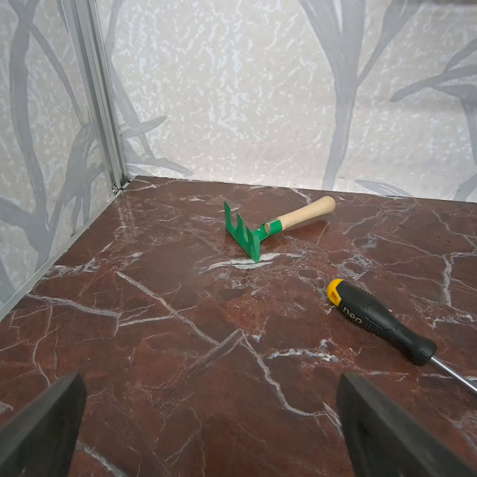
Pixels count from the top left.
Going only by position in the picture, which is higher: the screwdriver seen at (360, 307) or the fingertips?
In the picture, the screwdriver seen at (360, 307) appears higher than the fingertips.
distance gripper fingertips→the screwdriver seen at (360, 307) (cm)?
It's 18.8 centimeters.
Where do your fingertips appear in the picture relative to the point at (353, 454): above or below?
The fingertips appear above the point at (353, 454) in the picture.
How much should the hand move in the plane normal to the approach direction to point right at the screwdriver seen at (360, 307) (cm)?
Move the gripper 13.1 centimeters right and 6.7 centimeters down.
